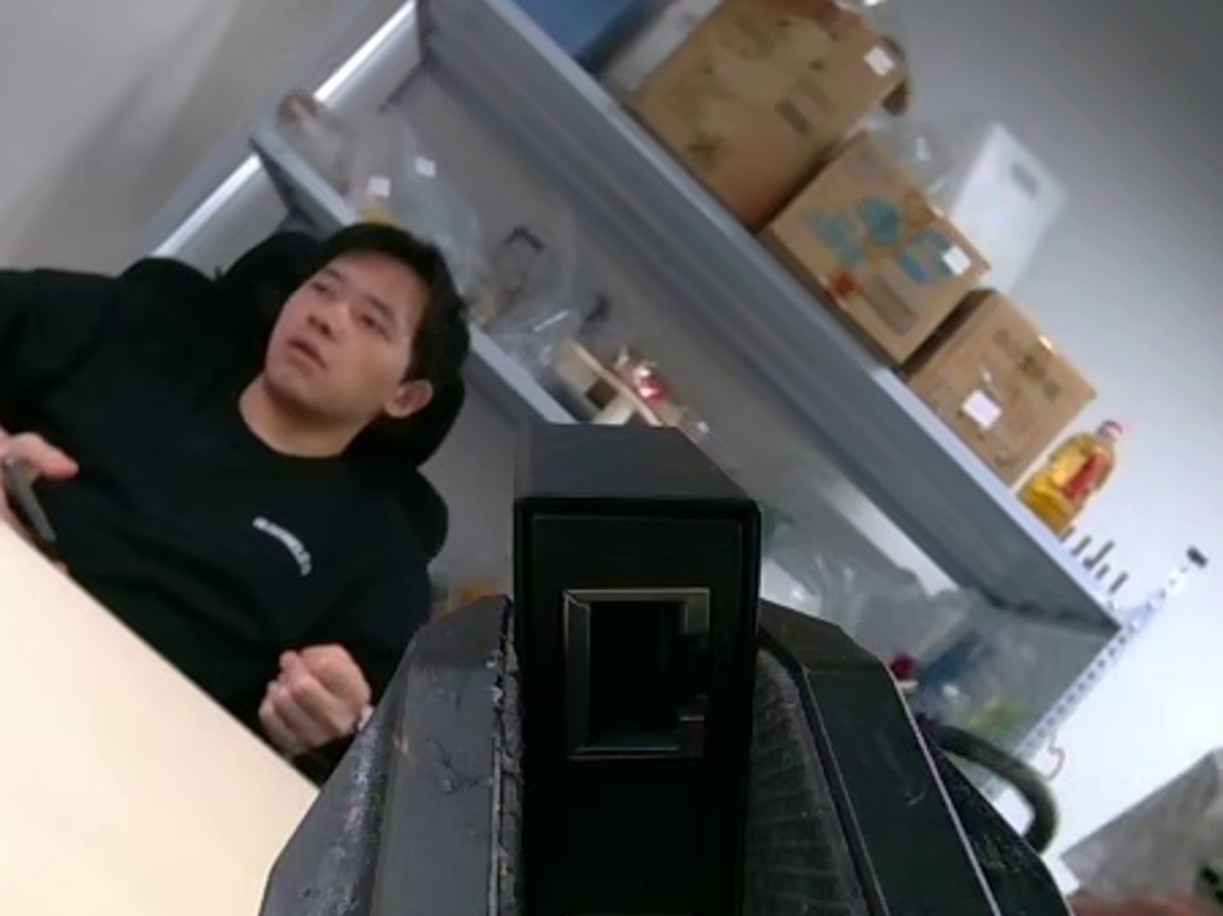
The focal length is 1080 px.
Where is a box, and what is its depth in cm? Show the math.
Position in the image: (860, 232)
Edge pixels: (811, 183), (946, 313)
Apparent span = √((946 - 811)² + (313 - 183)²) = 187 px
Real span ≈ 26.5 cm
Distance = focal length × real span / apparent span = 1080 × 26.5 / 187 = 153.0 cm
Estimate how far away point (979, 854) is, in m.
0.064
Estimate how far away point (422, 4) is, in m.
1.614
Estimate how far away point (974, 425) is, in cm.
157.4
